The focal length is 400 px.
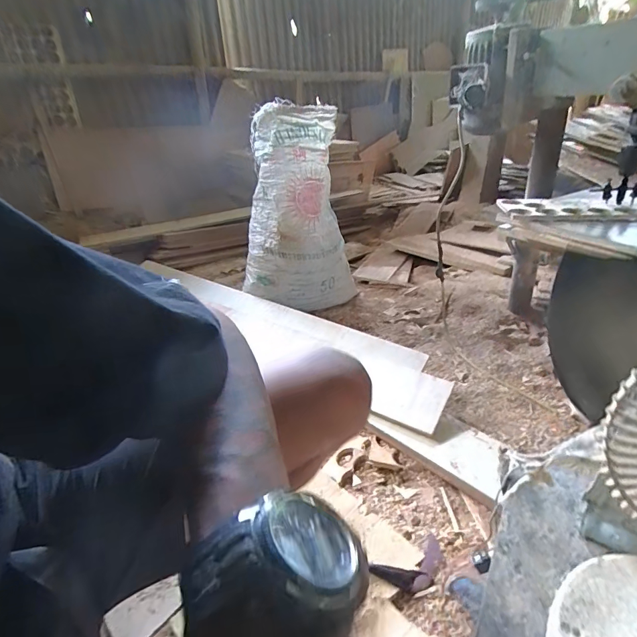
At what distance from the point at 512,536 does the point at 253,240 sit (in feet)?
3.955

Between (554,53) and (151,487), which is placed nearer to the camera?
(151,487)

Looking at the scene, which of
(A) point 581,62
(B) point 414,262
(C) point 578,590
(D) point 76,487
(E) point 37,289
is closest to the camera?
(E) point 37,289

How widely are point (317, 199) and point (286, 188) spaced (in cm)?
11.1

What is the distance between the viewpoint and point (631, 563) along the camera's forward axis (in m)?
0.357

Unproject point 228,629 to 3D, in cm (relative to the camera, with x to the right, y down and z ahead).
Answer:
(-2.7, 9.6, 12.4)

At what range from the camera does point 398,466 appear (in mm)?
858

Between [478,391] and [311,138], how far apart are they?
2.916 feet

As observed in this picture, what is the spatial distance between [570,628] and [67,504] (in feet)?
1.489

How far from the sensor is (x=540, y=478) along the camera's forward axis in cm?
38.2

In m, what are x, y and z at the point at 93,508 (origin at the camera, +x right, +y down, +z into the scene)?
(-0.222, 0.187, 0.399)

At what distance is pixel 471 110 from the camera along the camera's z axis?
1.135m

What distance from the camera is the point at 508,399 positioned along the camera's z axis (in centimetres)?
106.1

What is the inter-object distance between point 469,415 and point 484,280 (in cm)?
75.9

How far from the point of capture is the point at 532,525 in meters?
0.415

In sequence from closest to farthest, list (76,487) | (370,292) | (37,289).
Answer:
(37,289) < (76,487) < (370,292)

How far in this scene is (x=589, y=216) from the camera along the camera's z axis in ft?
3.221

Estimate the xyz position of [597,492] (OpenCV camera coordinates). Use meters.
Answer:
(0.273, 0.170, 0.383)

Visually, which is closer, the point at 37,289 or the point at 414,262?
the point at 37,289

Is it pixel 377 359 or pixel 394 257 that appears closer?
pixel 377 359

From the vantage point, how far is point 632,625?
0.313 meters

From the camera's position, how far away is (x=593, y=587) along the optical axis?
13.27 inches

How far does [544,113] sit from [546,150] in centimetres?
10.9
